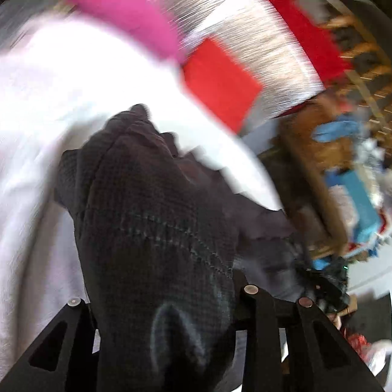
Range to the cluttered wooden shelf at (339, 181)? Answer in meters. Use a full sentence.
Seen from the camera, the cluttered wooden shelf at (339, 181) lies at a depth of 0.648 meters.
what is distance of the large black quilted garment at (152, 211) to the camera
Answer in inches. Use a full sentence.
In this image, the depth of the large black quilted garment at (152, 211) is roughly 3.3 inches.
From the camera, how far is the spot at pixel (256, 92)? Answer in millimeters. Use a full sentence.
Looking through the camera, the spot at pixel (256, 92) is about 761 millimeters away.
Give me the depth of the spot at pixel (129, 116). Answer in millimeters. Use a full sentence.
Along the camera's viewing axis, the spot at pixel (129, 116) is 128 millimeters out.
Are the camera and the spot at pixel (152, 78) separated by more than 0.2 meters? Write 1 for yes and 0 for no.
1
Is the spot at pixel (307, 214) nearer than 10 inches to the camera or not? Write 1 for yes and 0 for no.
0
